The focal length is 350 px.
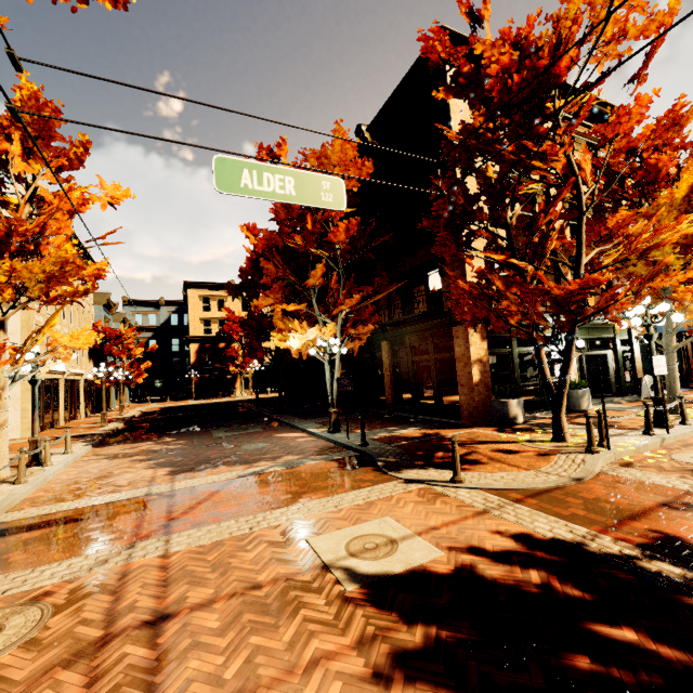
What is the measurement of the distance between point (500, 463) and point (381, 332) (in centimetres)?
970

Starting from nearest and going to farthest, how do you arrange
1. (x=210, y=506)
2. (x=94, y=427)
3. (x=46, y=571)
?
(x=46, y=571) → (x=210, y=506) → (x=94, y=427)

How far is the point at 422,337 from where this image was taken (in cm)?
1459

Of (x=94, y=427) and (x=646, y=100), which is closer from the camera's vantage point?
(x=646, y=100)

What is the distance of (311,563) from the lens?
4.28 meters

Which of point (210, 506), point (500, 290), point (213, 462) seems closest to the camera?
point (210, 506)

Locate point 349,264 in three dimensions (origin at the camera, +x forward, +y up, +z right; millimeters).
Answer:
(20781, 4903, 162)

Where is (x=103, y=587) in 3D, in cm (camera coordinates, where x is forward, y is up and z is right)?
(409, -284, -287)

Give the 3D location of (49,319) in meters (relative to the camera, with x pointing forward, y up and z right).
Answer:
(10.49, 0.80, -9.00)

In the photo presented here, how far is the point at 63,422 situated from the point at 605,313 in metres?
29.2

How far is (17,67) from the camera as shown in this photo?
137 inches

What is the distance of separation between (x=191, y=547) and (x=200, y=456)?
21.1 feet

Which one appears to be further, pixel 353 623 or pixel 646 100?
pixel 646 100

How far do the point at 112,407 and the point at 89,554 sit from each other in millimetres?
37989

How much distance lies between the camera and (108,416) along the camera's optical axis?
2745cm

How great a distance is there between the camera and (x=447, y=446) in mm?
9219

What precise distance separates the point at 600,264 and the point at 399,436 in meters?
7.48

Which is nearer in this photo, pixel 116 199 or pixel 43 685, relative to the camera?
pixel 43 685

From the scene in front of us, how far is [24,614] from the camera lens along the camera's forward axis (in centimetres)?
367

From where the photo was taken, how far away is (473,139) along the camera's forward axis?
8.49 meters

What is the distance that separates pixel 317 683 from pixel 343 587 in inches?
45.3

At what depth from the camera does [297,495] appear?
22.0 feet

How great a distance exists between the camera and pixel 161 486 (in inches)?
311
